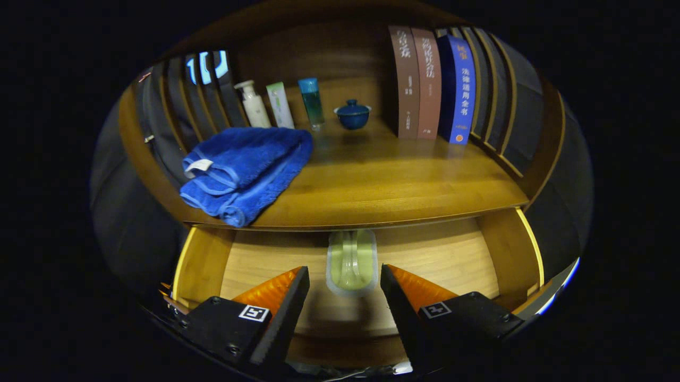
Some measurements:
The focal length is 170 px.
The countertop at [372, 186] is how far from the camera? 0.203 m.
Camera-to-point at [323, 139] range? 0.319 m.
Based on this photo, what's the distance between the point at [423, 196] and the point at [323, 139]? 0.228 m.
